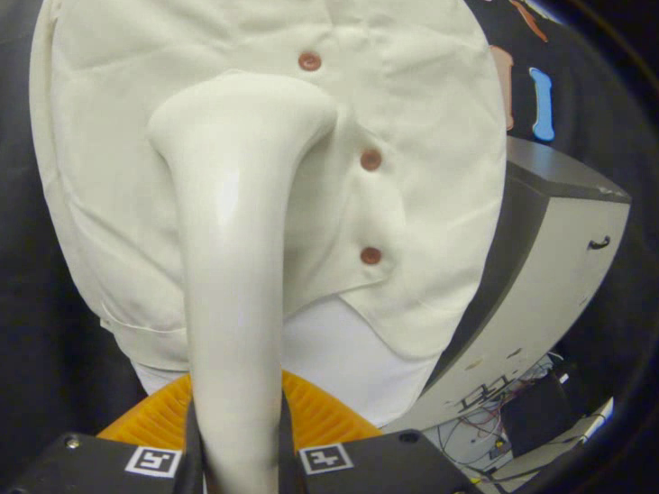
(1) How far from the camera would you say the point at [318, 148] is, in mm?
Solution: 179
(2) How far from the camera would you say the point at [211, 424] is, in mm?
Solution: 82
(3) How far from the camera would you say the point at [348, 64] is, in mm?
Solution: 161
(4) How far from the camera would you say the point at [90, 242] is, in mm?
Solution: 163
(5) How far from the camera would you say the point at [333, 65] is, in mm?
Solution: 158
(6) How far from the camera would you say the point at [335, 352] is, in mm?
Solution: 261
